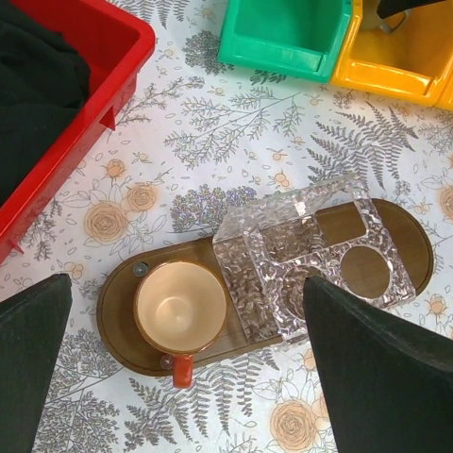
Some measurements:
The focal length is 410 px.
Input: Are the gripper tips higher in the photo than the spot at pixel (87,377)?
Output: Yes
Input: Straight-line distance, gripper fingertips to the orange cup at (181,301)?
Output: 13.3 centimetres
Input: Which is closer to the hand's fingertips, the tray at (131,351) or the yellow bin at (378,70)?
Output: The tray
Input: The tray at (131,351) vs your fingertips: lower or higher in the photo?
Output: Lower
